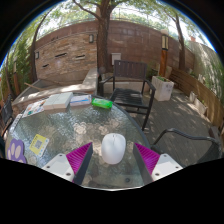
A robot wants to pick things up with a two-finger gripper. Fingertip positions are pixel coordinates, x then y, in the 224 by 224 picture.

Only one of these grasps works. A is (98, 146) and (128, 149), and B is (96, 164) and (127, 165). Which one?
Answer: A

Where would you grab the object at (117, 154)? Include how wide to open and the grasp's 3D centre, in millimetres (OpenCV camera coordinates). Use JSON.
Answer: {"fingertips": [[98, 147], [128, 150]], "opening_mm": 83, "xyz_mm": [4, 102, 220]}

